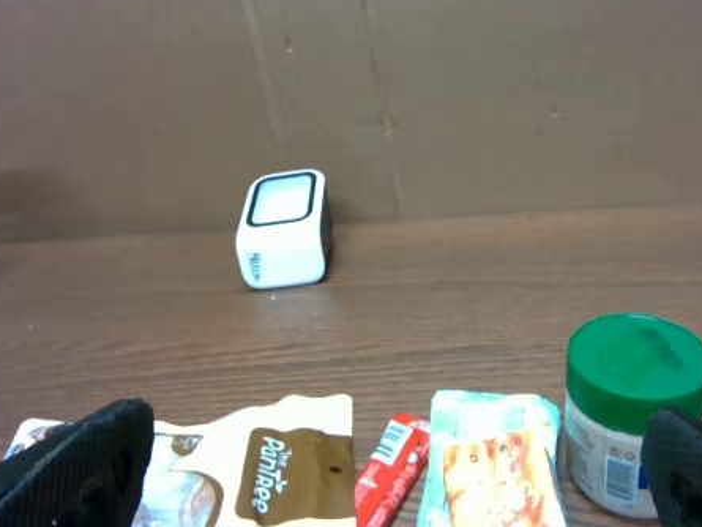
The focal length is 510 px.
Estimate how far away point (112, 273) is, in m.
0.644
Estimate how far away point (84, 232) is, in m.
0.794
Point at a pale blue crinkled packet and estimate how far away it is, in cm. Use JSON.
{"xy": [470, 415], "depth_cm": 30.8}
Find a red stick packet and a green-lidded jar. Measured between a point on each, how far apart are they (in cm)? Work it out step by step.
Red stick packet: pixel (396, 463), depth ≈ 30.6 cm
Green-lidded jar: pixel (638, 358), depth ≈ 24.8 cm
Offset in the image plane ≈ 14.0 cm
Depth offset = 30.6 - 24.8 = 5.8 cm
Straight-line distance = √(offset in the image plane² + depth offset²) = √(14.0² + 5.8²) = 15.2 cm
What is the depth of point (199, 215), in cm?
73.0
